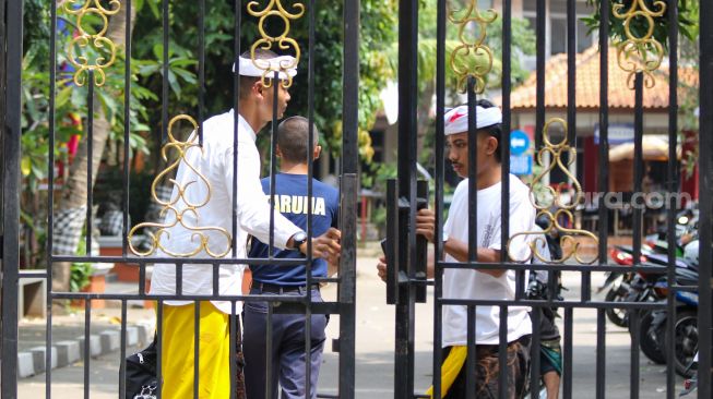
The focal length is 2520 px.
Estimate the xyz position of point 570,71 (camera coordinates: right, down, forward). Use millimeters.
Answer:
(756, -453, 8914)

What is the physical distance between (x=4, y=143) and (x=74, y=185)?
62.1 feet

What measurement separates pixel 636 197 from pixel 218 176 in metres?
1.77

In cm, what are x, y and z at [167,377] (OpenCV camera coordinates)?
(-75, 71, 1001)

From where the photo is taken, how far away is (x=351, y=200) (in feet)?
28.8

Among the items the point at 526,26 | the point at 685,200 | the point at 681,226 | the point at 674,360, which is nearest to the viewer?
the point at 674,360

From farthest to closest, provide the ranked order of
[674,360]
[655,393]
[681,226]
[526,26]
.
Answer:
[526,26], [681,226], [655,393], [674,360]

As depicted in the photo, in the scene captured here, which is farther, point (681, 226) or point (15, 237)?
point (681, 226)

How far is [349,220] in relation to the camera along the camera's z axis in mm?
8844

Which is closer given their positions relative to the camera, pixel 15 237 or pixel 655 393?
pixel 15 237

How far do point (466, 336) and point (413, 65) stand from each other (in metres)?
1.05

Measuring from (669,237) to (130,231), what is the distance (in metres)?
1.94

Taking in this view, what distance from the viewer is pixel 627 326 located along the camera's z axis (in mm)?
25062

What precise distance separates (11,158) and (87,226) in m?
0.36

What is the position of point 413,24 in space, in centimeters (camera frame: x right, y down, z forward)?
(21, -64, 916)

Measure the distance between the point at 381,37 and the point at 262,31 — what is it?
25278mm

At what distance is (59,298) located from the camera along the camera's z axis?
9.06 metres

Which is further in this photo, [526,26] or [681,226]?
[526,26]

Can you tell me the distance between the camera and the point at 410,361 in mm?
9070

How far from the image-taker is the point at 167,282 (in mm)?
9750

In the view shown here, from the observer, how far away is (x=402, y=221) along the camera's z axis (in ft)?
30.0

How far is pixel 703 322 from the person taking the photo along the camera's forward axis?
871 centimetres

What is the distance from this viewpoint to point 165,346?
33.0 feet
